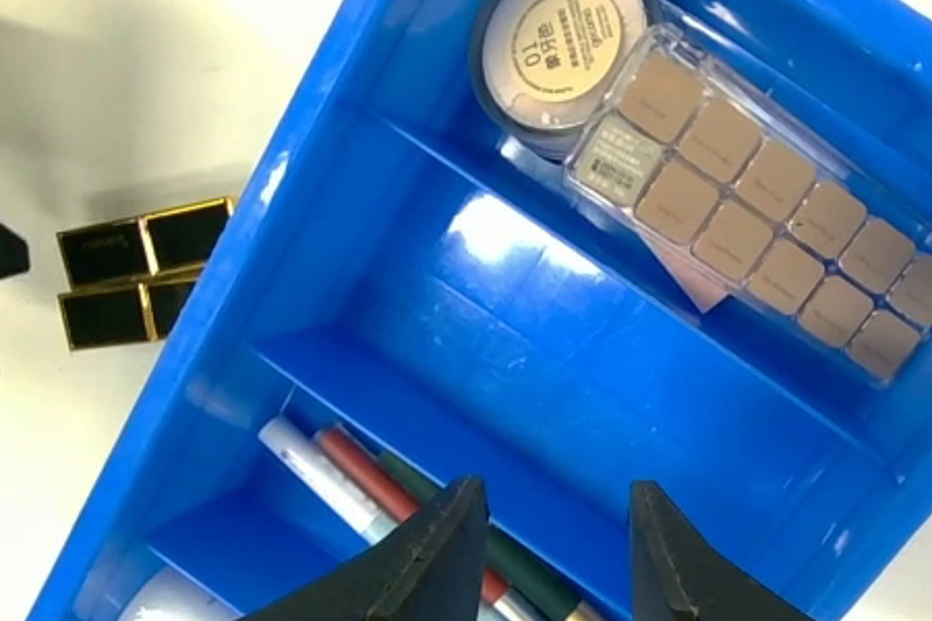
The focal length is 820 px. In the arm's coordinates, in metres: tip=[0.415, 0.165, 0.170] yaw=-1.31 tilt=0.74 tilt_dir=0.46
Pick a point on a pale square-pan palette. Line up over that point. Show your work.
Pale square-pan palette: pixel (775, 201)
Spot straight below the gripper: (642, 384)
Gap right in the image ≈ 0.042 m
Gap up in the image ≈ 0.060 m
Image right, in the arm's axes = (cos(yaw), sin(yaw)) = (cos(-1.31), sin(-1.31)) = (0.258, -0.966)
Image up, in the arm's axes = (-sin(yaw), cos(yaw)) = (0.966, 0.258)
Move = gap right × image right + gap up × image up = 0.042 × (0.258, -0.966) + 0.060 × (0.966, 0.258) = (0.069, -0.025) m
New position = tip + move = (0.415, 0.165) + (0.069, -0.025) = (0.484, 0.140) m
Distance to move = √(0.069² + (-0.025)²) = 0.073 m
Already lined up (within 0.02 m)? 0.073 ≥ 0.02, so no
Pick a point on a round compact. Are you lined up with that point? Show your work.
Round compact: pixel (564, 46)
Spot straight below the gripper: (642, 384)
Gap right in the image ≈ -0.021 m
Gap up in the image ≈ 0.107 m
Image right, in the arm's axes = (cos(yaw), sin(yaw)) = (cos(-1.31), sin(-1.31)) = (0.258, -0.966)
Image up, in the arm's axes = (-sin(yaw), cos(yaw)) = (0.966, 0.258)
Move = gap right × image right + gap up × image up = -0.021 × (0.258, -0.966) + 0.107 × (0.966, 0.258) = (0.098, 0.048) m
New position = tip + move = (0.415, 0.165) + (0.098, 0.048) = (0.513, 0.213) m
Distance to move = √(0.098² + 0.048²) = 0.109 m
Lined up (within 0.02 m)? 0.109 ≥ 0.02, so no
